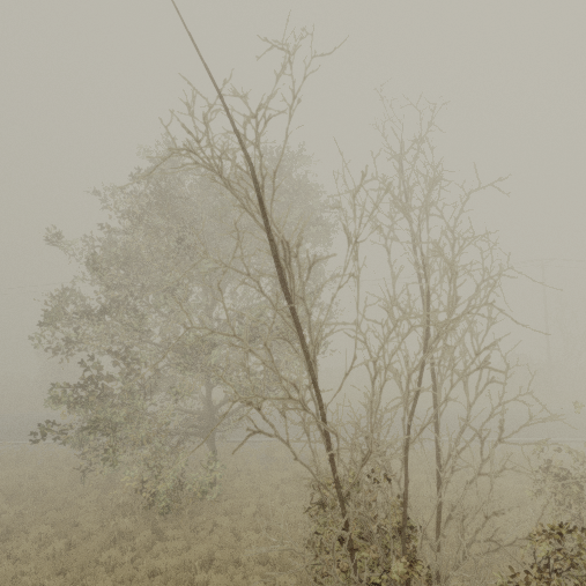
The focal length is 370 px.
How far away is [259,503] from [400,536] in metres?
9.23

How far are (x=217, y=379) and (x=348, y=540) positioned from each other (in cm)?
797

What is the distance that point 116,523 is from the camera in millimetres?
12663

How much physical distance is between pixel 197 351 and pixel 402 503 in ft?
25.2

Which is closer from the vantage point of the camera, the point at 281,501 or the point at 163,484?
the point at 163,484

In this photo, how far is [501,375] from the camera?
33.0m

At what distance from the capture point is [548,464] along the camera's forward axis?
9.61 m

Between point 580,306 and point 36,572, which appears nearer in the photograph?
point 36,572

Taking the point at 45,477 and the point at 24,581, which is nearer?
the point at 24,581

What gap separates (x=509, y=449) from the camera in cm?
1788

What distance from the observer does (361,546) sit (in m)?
5.81

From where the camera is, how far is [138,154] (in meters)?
14.5

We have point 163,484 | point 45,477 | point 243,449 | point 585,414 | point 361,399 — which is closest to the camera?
point 163,484

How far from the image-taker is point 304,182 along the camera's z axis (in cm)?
1503

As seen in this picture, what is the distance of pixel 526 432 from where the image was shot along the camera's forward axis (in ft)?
66.2

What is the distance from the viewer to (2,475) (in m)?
17.2

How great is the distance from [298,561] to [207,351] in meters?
6.54

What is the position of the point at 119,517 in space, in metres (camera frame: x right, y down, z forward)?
(-5.88, 7.70, 12.67)

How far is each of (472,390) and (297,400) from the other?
34419 mm

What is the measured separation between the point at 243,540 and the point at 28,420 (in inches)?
960

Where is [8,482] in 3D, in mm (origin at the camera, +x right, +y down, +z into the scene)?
(-12057, 8149, 16233)

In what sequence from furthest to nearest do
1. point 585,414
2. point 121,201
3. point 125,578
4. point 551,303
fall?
point 551,303 > point 585,414 > point 121,201 > point 125,578
